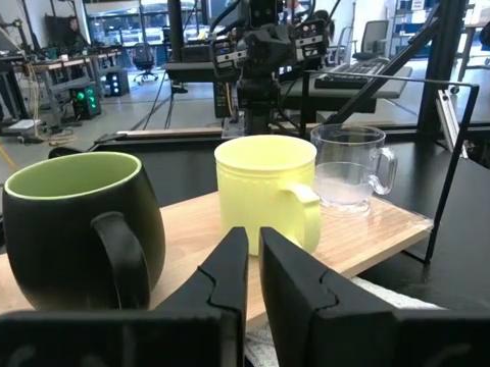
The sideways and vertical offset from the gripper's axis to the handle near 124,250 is 6 centimeters left and 4 centimeters down.
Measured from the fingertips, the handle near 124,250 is 9 centimeters away.
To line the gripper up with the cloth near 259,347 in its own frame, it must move 14 centimeters down.
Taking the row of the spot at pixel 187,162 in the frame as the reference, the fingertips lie below it.
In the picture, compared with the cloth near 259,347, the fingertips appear higher.
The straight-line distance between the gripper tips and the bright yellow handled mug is 16 centimeters.
